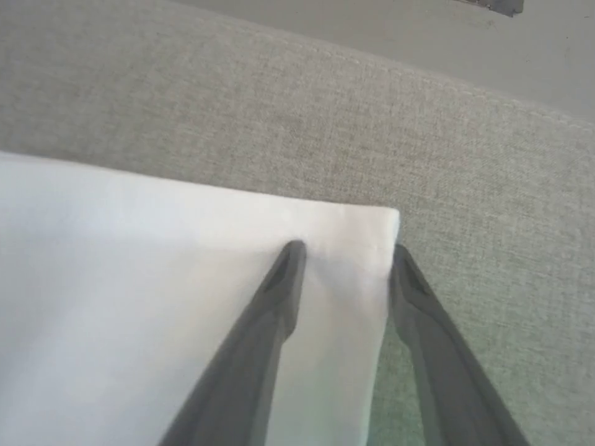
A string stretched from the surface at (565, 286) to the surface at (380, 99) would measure 95mm.
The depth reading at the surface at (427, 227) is 104mm.
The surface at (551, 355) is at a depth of 91mm.
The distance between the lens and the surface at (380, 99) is 116mm.
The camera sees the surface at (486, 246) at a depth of 101mm.
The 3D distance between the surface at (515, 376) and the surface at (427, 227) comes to 56mm.
